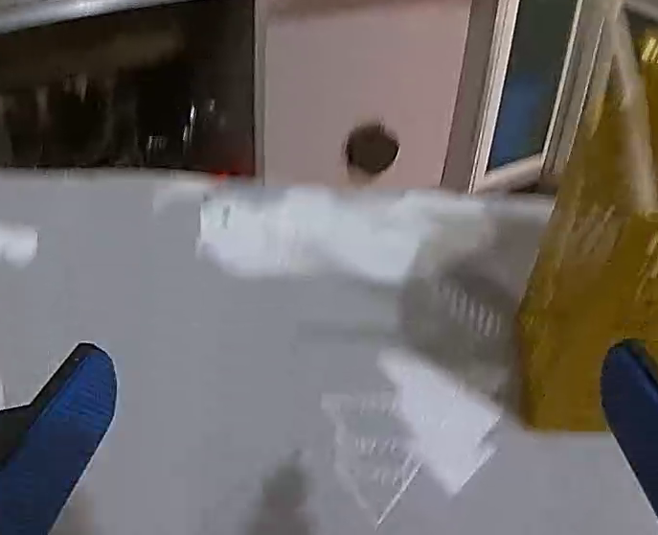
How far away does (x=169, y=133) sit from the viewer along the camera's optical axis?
1346 mm

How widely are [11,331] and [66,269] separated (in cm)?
5.3

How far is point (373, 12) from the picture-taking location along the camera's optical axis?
1074 mm

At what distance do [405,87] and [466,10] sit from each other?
231 mm

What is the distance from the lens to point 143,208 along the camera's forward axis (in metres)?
0.36

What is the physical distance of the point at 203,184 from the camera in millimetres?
379

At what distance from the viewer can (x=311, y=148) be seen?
1.20m

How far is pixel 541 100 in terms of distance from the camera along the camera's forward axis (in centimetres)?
146.9

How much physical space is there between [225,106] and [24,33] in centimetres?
44.8

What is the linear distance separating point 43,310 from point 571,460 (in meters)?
0.27

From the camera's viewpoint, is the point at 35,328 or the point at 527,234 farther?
the point at 527,234

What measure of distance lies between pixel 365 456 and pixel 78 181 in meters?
0.27

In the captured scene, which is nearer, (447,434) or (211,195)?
(447,434)

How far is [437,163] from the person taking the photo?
4.887ft

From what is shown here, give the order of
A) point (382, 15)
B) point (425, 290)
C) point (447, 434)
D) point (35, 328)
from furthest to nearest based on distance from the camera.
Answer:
point (382, 15) > point (425, 290) > point (35, 328) > point (447, 434)

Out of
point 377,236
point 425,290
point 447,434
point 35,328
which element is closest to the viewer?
point 447,434

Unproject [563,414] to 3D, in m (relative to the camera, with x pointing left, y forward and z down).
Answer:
(-0.106, 0.252, 0.070)

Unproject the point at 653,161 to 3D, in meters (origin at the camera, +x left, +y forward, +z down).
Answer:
(-0.152, 0.244, -0.046)

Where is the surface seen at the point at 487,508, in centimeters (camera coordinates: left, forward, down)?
(-6.4, 22.9, 10.3)

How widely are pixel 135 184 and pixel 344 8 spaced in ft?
2.60

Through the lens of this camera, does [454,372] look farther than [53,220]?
No

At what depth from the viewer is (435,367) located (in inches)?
11.29

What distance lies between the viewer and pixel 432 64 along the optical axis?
126.2 centimetres
